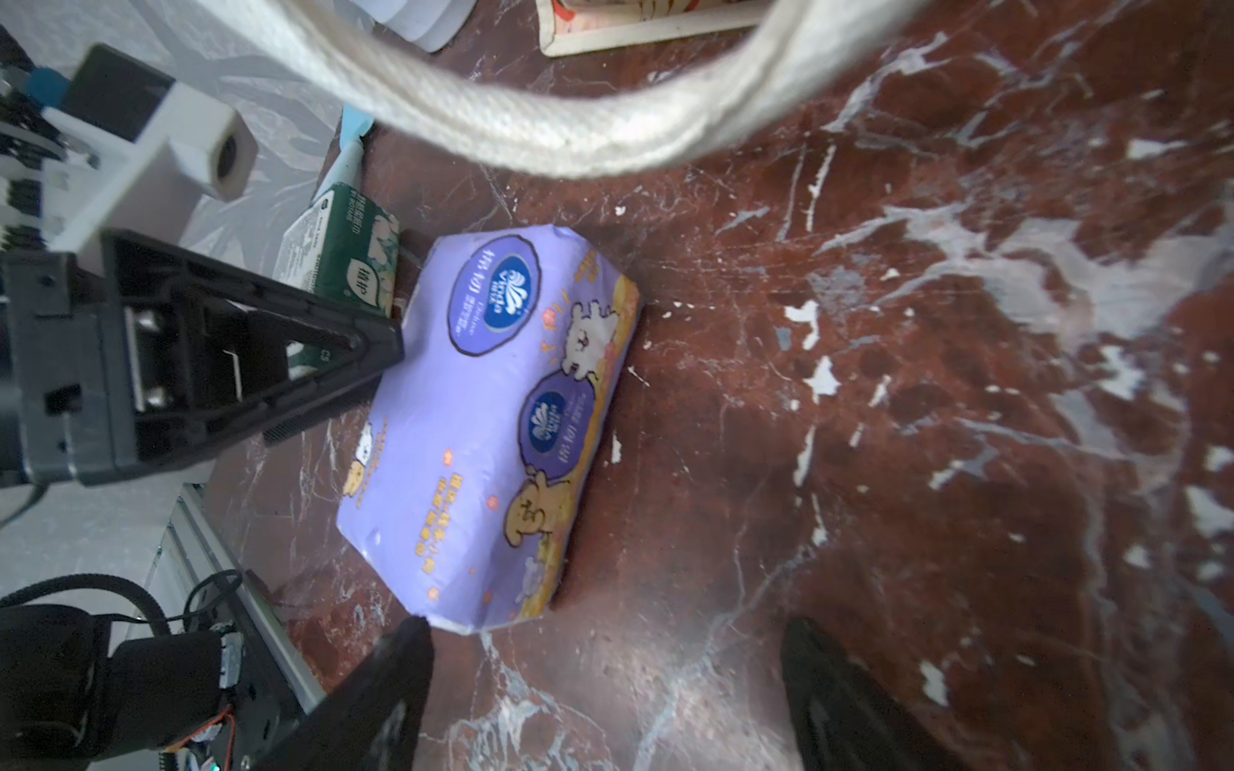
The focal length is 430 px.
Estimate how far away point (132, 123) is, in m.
0.160
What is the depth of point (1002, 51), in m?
0.139
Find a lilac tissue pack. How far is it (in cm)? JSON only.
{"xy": [486, 416], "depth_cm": 14.8}
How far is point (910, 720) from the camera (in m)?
0.065
